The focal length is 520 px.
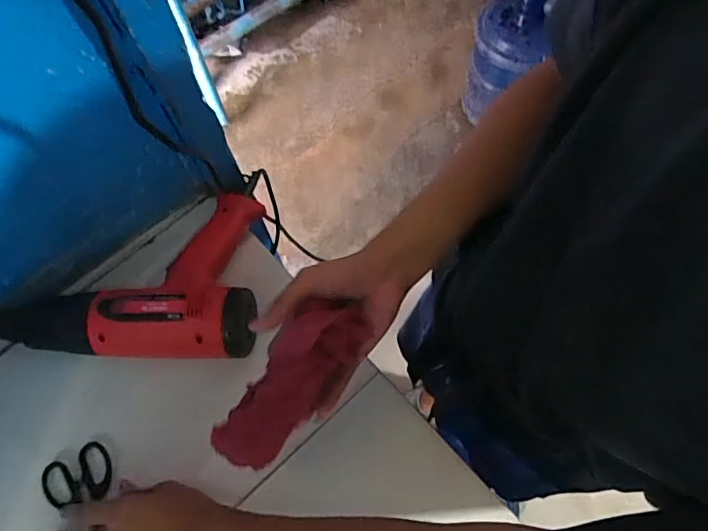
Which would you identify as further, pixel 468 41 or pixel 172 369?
pixel 468 41

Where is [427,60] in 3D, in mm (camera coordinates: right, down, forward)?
(250, -691, 1730)

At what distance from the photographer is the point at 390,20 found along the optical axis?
182.9 centimetres

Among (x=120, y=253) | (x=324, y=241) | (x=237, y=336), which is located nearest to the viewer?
(x=237, y=336)

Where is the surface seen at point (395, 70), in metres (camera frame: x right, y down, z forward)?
(0.143, -0.665, 1.751)

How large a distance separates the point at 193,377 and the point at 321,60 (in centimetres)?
153.4

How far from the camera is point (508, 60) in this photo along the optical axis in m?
1.330

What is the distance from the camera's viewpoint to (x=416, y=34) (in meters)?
1.807

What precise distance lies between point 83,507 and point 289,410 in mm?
244

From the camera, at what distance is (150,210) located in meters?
0.601

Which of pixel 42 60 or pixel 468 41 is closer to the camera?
pixel 42 60

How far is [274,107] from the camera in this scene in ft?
5.740

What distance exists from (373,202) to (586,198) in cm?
133.1

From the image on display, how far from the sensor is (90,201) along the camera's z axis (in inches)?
21.19

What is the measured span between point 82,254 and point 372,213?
42.31 inches

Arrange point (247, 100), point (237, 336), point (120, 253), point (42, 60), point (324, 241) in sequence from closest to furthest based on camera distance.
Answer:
point (42, 60)
point (237, 336)
point (120, 253)
point (324, 241)
point (247, 100)

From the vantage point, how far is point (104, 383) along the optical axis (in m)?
0.527

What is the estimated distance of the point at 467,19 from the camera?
1810 mm

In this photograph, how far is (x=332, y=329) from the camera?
15.39 inches

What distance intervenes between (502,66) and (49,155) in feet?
3.845

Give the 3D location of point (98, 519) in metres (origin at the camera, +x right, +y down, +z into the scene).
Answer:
(-0.222, 0.222, 0.463)

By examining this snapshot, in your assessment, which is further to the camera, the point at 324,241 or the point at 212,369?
the point at 324,241

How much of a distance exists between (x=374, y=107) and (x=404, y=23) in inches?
14.17
